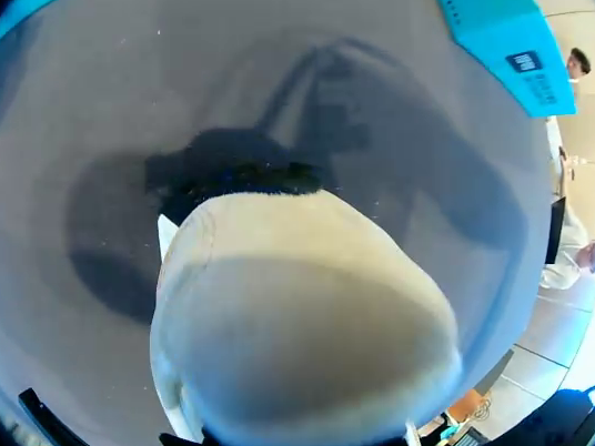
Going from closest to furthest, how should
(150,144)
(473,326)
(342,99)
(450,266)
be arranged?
1. (150,144)
2. (342,99)
3. (450,266)
4. (473,326)

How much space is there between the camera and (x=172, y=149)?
0.357 ft

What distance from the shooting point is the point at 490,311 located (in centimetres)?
26.5

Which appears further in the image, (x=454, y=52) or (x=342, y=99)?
(x=454, y=52)

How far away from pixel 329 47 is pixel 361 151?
0.263ft

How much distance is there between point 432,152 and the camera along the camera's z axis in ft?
0.553

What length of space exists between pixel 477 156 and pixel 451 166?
64 mm

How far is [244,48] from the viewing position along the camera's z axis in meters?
0.112

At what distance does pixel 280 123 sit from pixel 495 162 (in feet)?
0.923

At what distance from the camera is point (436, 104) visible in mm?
166

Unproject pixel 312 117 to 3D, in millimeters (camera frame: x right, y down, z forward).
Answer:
(9, -64, 132)

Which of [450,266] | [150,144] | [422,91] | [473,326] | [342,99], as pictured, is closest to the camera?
[150,144]

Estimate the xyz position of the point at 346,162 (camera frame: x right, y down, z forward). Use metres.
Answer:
(0.031, -0.038, 0.143)

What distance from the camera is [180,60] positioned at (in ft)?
0.329

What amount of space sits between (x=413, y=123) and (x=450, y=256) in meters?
0.132

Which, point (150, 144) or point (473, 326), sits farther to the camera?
point (473, 326)

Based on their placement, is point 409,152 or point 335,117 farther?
point 409,152

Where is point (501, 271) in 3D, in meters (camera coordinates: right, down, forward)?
(0.318, 0.078, 0.257)

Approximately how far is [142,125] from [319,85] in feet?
0.359

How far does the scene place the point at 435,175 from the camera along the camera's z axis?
0.172 metres

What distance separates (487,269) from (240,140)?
0.327 m

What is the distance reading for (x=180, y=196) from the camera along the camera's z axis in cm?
11.4

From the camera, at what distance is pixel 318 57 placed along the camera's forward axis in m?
0.127
